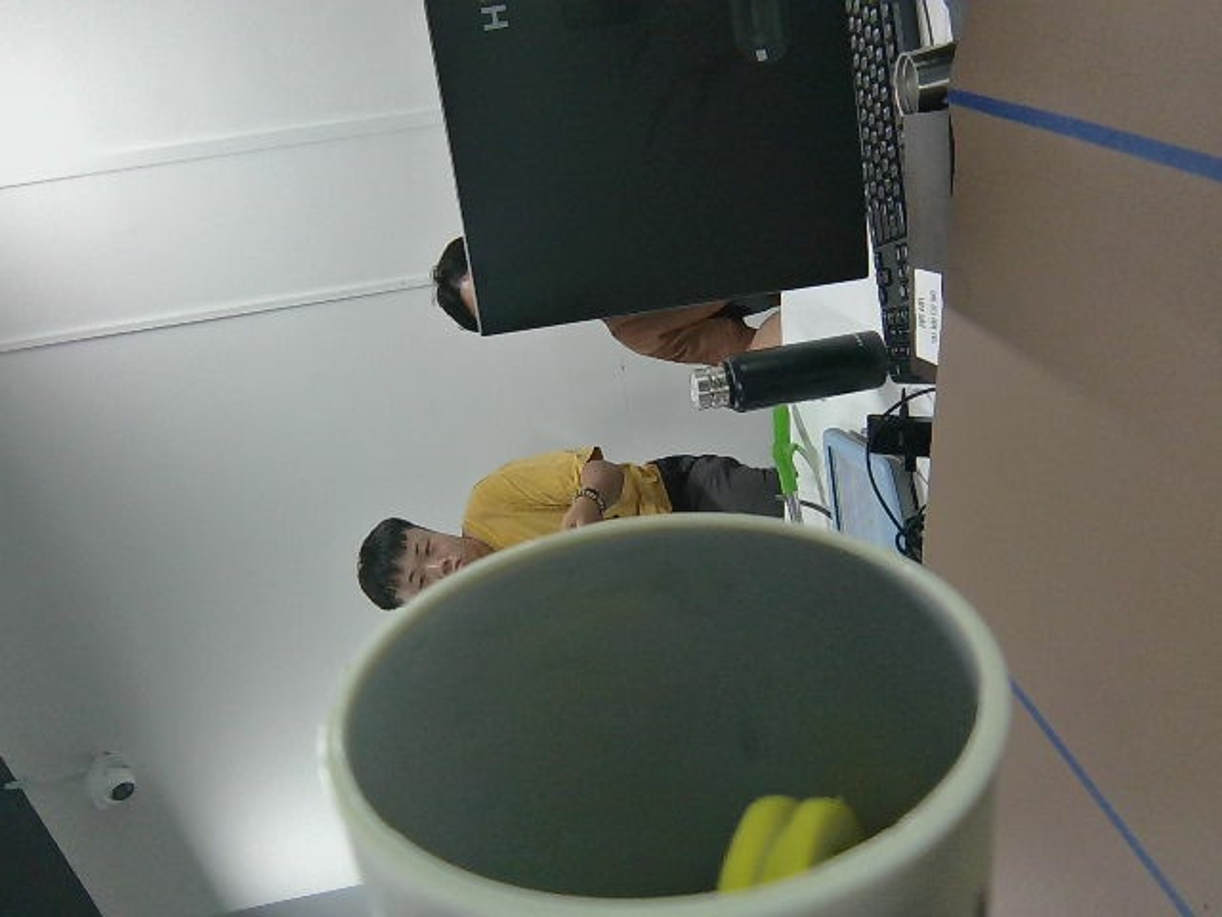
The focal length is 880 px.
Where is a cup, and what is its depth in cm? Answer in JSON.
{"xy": [554, 736], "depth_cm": 15.6}
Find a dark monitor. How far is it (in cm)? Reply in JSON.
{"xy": [652, 161], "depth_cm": 66.7}
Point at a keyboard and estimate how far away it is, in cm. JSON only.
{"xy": [888, 39], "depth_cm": 84.5}
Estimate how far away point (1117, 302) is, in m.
0.474
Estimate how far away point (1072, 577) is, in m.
0.561
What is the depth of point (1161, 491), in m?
0.466
